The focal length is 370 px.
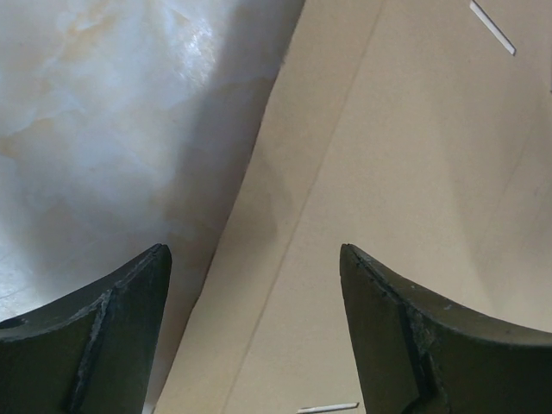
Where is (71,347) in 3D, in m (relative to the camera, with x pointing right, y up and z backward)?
(-0.040, -0.027, -0.069)

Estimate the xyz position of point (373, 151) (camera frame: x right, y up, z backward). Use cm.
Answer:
(5.0, 2.9, -19.6)

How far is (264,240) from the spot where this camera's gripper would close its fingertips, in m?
0.03

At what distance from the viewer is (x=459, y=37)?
0.672 feet

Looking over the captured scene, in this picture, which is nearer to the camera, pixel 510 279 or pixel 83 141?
pixel 83 141

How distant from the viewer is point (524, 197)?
0.30 metres

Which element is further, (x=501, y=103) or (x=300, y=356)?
(x=501, y=103)

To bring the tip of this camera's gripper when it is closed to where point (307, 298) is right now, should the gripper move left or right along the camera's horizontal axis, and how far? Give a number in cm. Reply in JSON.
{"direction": "right", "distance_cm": 2.6}

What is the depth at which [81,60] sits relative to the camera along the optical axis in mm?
114

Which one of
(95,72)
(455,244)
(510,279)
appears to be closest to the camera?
(95,72)

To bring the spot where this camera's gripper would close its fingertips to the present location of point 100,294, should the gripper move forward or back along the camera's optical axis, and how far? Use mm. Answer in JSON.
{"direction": "back", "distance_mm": 58}

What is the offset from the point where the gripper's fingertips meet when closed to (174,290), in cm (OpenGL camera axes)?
(-3.4, -1.6, -0.8)

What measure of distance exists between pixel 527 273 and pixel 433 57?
25.2 cm

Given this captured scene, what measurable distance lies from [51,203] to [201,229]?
5.7 cm

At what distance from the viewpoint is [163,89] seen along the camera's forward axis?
13.0cm

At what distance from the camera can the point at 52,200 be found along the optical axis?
0.396 ft

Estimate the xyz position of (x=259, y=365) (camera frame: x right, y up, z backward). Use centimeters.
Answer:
(-0.9, -8.5, -19.9)

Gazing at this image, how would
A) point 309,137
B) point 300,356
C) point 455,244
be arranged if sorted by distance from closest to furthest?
point 309,137 < point 300,356 < point 455,244

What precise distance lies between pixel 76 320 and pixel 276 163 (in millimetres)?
109

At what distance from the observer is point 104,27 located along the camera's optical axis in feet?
0.38

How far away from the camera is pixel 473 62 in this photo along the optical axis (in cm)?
21.8

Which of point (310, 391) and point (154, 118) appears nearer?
point (154, 118)

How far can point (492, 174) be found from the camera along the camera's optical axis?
26.6 cm

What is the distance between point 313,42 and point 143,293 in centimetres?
12.0

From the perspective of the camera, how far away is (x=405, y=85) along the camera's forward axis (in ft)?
0.64

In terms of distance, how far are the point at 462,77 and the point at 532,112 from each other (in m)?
0.09

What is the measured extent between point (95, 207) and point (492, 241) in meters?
0.28
